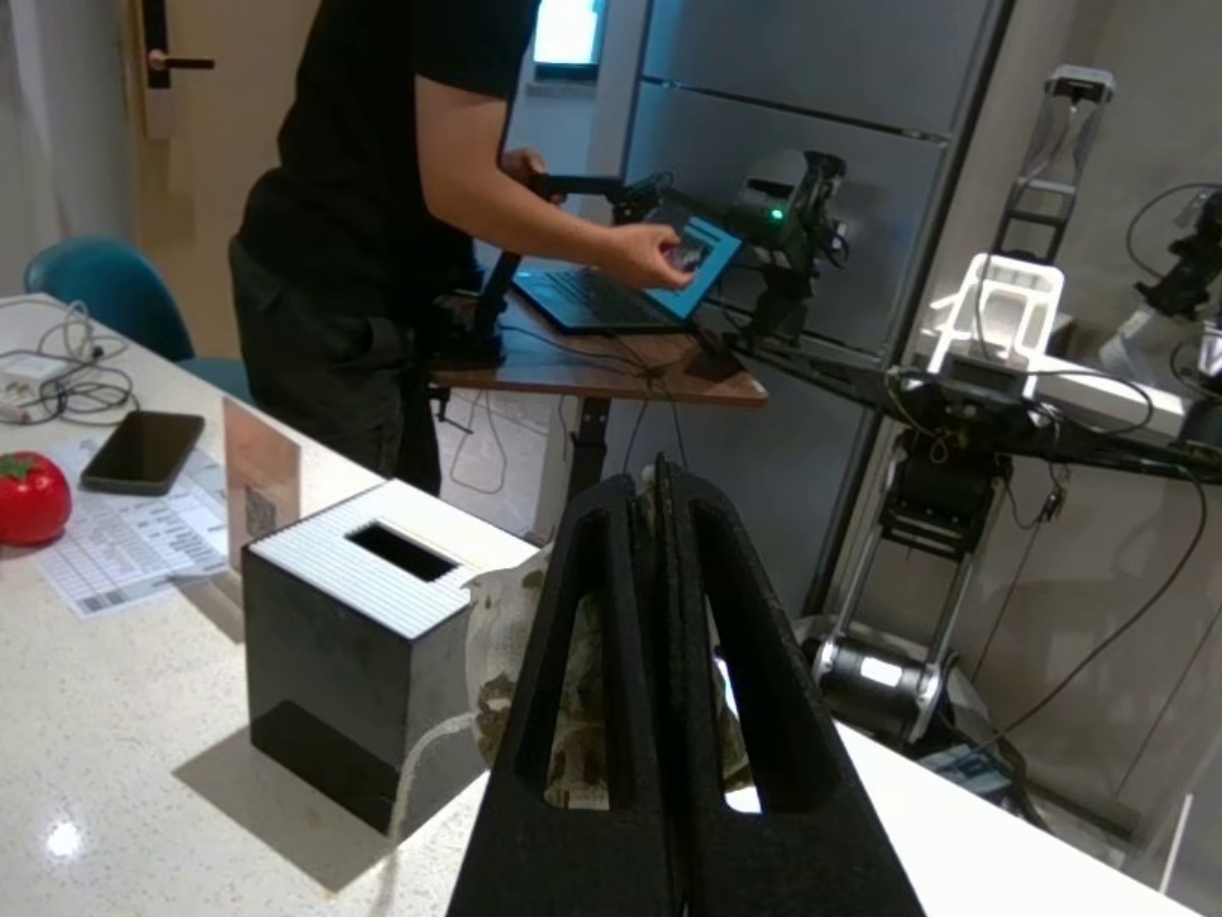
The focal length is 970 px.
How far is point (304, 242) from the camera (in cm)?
128.2
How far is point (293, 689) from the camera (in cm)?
59.1
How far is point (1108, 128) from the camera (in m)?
1.896
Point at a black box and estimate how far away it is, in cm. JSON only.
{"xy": [361, 665], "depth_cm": 54.4}
